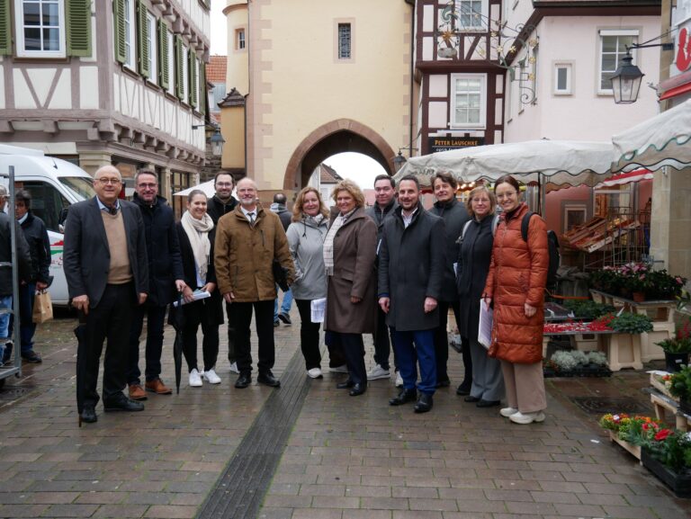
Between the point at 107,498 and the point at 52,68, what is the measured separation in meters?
12.6

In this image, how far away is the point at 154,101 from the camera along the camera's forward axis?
17984 mm

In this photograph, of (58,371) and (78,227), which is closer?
(78,227)

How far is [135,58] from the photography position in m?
16.5

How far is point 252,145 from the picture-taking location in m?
24.6

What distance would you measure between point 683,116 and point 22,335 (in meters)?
6.83

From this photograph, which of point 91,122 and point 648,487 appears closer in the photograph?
point 648,487

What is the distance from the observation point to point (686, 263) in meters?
9.20

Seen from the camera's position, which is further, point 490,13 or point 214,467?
point 490,13

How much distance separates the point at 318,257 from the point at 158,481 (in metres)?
2.90

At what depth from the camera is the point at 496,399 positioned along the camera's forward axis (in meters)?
5.78

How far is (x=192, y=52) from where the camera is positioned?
22.9 meters

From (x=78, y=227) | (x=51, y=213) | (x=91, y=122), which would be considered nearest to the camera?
(x=78, y=227)

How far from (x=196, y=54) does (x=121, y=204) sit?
63.7 feet

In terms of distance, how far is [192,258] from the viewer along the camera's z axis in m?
6.23

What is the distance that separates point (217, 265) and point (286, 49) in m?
19.8

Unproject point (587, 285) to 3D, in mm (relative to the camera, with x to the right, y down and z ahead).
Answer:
(3274, 354, 9445)

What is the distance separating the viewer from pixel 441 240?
221 inches

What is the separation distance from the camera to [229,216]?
20.1ft

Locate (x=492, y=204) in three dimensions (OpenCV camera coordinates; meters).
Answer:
(1.20, -0.45, 5.70)

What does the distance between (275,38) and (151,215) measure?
19.8 meters

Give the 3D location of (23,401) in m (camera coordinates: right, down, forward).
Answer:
(-2.78, 1.23, 6.02)

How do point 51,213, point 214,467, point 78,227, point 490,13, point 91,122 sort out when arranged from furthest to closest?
point 490,13 > point 91,122 > point 51,213 > point 78,227 > point 214,467
